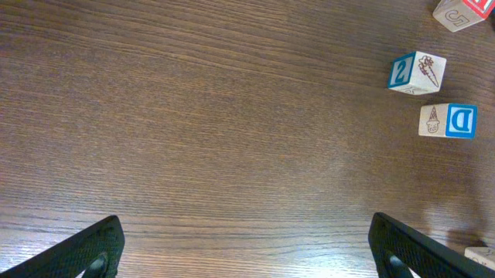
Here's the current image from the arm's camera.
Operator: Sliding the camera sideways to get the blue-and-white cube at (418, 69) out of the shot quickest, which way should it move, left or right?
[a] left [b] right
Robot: a
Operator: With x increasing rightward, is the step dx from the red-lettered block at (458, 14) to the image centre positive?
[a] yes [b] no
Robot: b
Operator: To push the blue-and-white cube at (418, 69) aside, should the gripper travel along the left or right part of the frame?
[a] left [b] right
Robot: b
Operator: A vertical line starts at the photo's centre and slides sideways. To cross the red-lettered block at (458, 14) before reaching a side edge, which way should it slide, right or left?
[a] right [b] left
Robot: a
